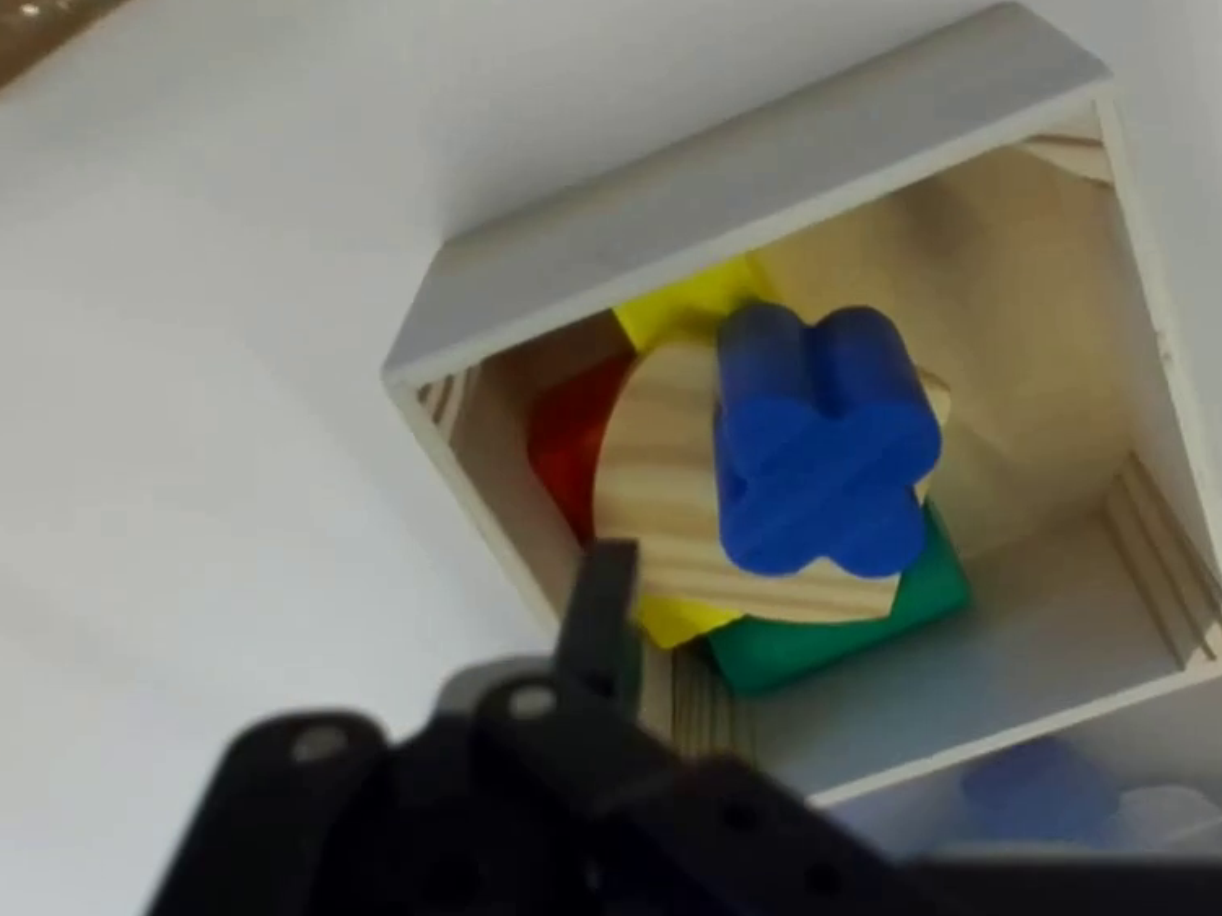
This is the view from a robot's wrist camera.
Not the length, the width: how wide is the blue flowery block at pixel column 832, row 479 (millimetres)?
39 mm

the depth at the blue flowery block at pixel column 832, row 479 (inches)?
8.1 in

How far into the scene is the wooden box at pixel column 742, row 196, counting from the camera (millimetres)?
212 mm

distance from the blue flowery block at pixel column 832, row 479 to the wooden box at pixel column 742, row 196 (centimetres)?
5.3 cm

